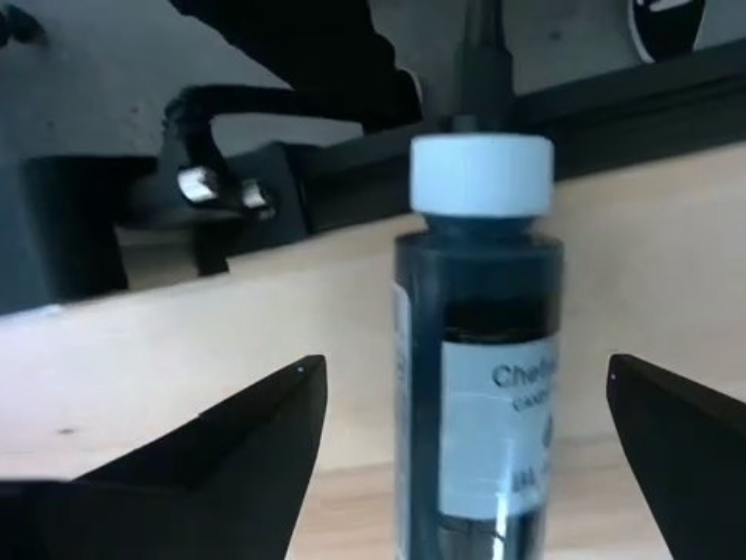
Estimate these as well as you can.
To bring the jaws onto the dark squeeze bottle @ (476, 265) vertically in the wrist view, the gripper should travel 0.03 m up.
